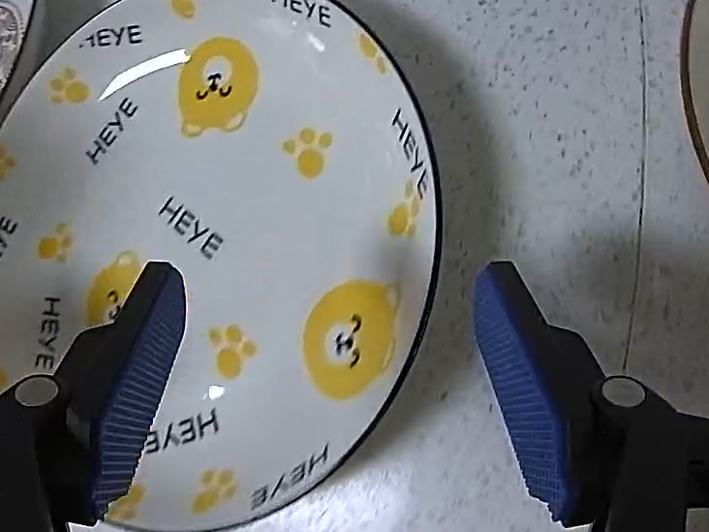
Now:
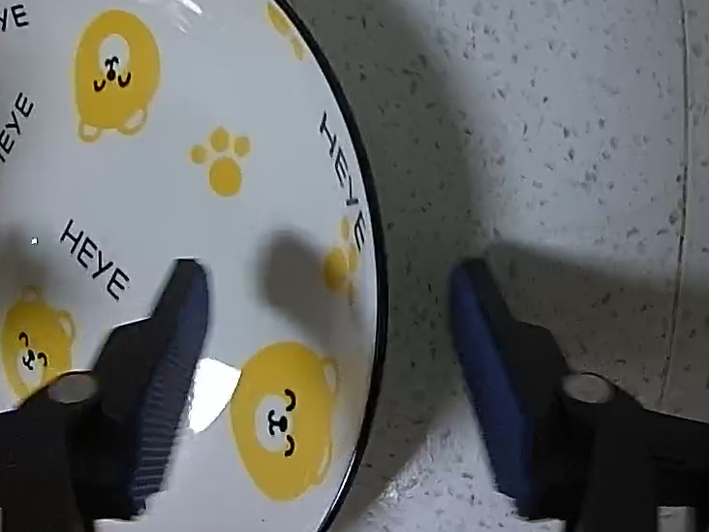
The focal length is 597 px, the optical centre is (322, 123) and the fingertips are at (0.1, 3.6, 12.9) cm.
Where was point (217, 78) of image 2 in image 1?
[308, 91]
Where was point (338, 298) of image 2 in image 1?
[401, 239]
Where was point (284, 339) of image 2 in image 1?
[352, 278]
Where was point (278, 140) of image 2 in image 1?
[356, 136]
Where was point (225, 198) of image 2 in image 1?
[309, 178]
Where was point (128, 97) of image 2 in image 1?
[228, 104]
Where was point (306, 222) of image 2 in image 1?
[375, 193]
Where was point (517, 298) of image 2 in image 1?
[525, 252]
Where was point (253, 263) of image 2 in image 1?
[328, 226]
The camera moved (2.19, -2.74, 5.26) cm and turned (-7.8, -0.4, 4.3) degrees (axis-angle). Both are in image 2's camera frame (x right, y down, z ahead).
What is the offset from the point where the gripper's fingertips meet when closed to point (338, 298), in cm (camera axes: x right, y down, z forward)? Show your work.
In image 1: (401, 239)
Lens distortion: small
Corrected for the turn = (401, 239) rotated by (7.8, 0.4, -4.3) degrees = (409, 150)
Disparity in y = 150 - 298 = -148 px
Pixels from centre = 150 - 123 = 27 px
Depth = (focal length · move down - pixels from centre · move ahead) / disparity = (597 · (-2.74) - 27 · 5.26) / (-148) = (-1635.78 - 142.02) / (-148) = -1777.8 / (-148) = 12.0 cm
Right of the camera = (x - centre x) · depth / focal length = (338 - 322) · 12.0 / 597 = 0.3 cm
Down from the camera = (y - centre y) · depth / focal length = (298 - 123) · 12.0 / 597 = 3.5 cm
From the fingertips = (right, down, depth) - fingertips = (0.3, 3.5, 12.0) - (0.1, 3.6, 12.9) = (0.2, -0.1, -0.9) cm
Between the fingers? yes
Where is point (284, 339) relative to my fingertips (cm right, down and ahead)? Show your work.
In image 1: (352, 278)
Lens distortion: small
Corrected for the turn = (352, 278) rotated by (7.8, 0.4, -4.3) degrees = (364, 191)
Disparity in y = 191 - 339 = -148 px
Pixels from centre = 191 - 123 = 68 px
Depth = (focal length · move down - pixels from centre · move ahead) / disparity = (597 · (-2.74) - 68 · 5.26) / (-148) = (-1635.78 - 357.68) / (-148) = -1993.46 / (-148) = 13.5 cm
Right of the camera ≈ -0.9 cm
Down from the camera ≈ 5.1 cm
From the fingertips = (right, down, depth) - fingertips = (-0.9, 5.1, 13.5) - (0.1, 3.6, 12.9) = (-1.0, 1.5, 0.6) cm
Between the fingers? maybe
